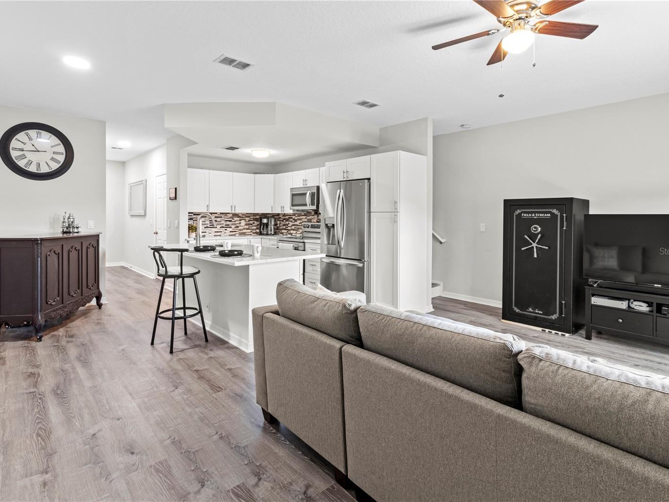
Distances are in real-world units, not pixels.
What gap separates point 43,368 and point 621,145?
5962 mm

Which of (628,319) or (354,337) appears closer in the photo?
(354,337)

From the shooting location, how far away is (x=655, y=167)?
4.13 metres

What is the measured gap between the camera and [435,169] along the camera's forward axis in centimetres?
610

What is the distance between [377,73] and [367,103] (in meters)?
0.89

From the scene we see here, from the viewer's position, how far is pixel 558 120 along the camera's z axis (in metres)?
4.77

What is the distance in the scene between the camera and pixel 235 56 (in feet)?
10.2

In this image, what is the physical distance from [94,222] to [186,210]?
1294 mm

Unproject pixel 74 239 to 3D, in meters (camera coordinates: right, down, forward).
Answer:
(-2.90, -0.13, 4.29)

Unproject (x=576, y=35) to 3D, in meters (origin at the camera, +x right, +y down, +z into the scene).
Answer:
(1.40, -1.25, 2.31)

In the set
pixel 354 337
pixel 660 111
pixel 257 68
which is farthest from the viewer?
pixel 660 111

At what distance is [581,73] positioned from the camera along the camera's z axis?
11.6 feet

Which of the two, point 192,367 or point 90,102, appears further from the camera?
point 90,102

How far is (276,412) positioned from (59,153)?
15.0ft

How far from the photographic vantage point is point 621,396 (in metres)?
0.99

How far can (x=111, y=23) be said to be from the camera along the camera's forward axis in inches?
101

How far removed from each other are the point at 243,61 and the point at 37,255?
8.89 feet

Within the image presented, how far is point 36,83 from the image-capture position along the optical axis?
367 centimetres

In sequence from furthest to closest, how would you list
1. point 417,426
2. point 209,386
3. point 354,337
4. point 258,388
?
point 209,386 > point 258,388 > point 354,337 > point 417,426

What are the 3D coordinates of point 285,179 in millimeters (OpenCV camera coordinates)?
(-893, -1300, 7070)

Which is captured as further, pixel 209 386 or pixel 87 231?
pixel 87 231

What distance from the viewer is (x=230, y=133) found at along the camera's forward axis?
469 cm

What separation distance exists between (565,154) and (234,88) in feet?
12.7
